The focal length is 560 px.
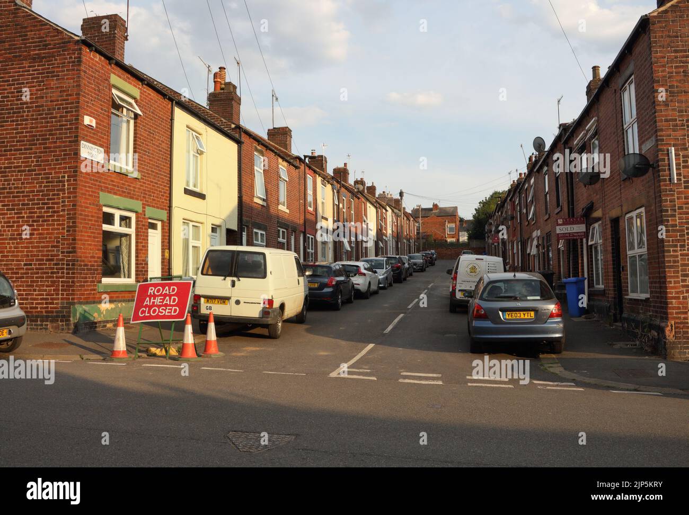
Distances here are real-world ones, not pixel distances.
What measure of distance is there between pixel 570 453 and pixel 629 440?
888mm

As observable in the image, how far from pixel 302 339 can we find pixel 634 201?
803 centimetres

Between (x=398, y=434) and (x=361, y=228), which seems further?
(x=361, y=228)

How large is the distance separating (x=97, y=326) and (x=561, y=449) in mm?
11336

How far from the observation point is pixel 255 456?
4.80m

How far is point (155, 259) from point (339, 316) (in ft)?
19.1

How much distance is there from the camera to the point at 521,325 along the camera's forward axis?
404 inches

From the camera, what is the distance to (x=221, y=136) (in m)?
20.6

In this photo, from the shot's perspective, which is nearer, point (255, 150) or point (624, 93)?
point (624, 93)

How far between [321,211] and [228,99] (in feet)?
40.7

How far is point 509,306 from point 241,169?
14464 millimetres

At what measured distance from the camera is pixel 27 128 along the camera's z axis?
43.1ft

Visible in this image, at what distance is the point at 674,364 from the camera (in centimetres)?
955

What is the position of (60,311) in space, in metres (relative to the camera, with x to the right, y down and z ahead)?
(-6.40, 1.22, 12.52)

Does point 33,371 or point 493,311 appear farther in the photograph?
point 493,311

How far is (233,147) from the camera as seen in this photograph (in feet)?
71.3

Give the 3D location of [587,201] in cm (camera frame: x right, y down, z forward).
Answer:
(747, -173, 1711)

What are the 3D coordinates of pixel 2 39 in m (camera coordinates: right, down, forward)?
(-8.28, -5.29, 13.48)

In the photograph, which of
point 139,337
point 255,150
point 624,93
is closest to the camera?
point 139,337

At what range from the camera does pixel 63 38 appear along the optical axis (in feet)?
42.7

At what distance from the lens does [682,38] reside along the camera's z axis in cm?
1078

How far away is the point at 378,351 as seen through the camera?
37.3 ft

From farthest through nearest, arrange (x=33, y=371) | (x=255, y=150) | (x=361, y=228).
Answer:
(x=361, y=228), (x=255, y=150), (x=33, y=371)
